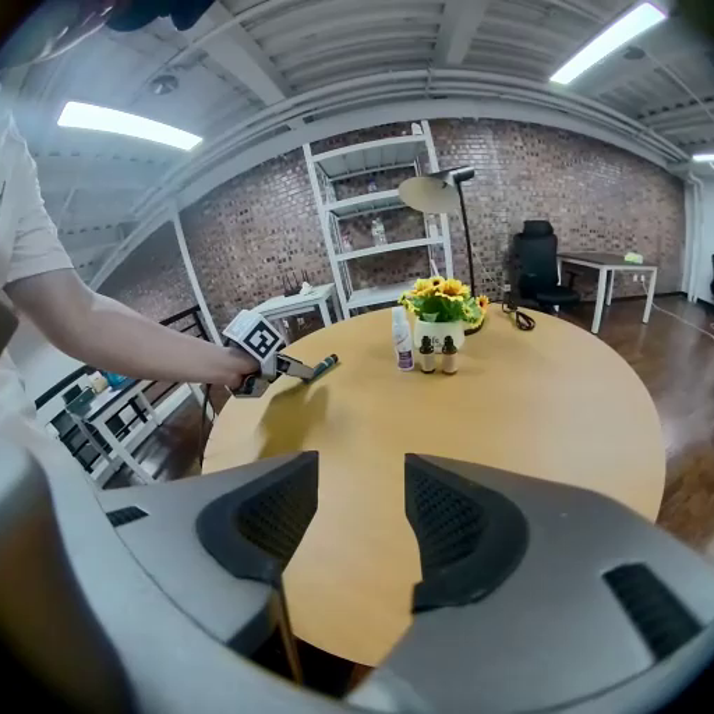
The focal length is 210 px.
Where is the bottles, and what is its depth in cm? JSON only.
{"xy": [403, 339], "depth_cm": 43.2}
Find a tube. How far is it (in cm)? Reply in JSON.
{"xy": [324, 364], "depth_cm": 53.9}
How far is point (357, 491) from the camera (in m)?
0.240
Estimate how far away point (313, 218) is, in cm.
213.6
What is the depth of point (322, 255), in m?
2.316
